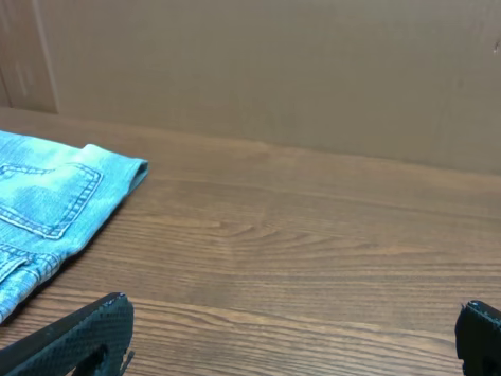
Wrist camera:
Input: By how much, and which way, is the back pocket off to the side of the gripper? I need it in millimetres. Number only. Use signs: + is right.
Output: -262
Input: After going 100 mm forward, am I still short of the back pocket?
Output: Yes
